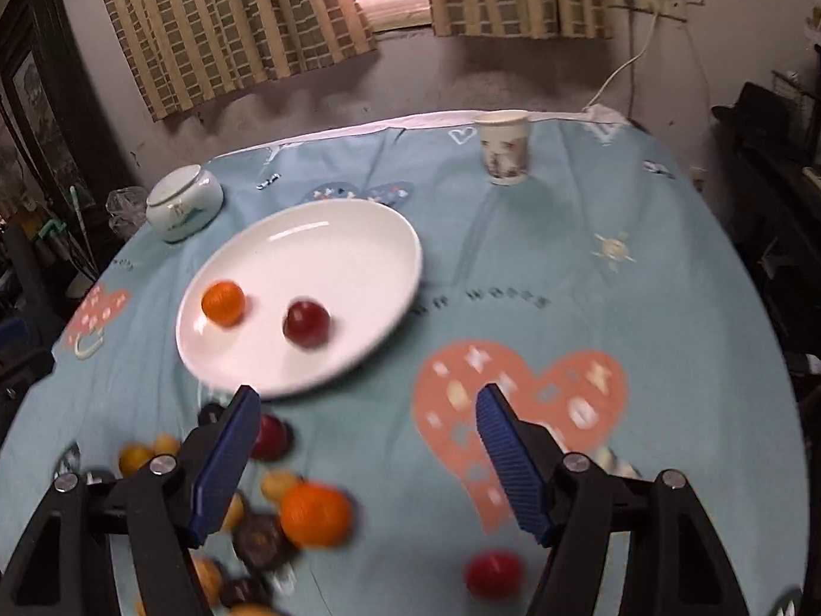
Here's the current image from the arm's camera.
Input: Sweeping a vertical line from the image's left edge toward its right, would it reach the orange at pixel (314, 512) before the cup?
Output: yes
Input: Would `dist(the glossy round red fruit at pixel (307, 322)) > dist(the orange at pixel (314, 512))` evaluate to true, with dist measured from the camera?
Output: yes
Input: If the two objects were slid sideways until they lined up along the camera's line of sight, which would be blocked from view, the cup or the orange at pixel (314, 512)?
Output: the cup
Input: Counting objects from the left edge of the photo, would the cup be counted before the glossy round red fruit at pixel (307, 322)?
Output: no
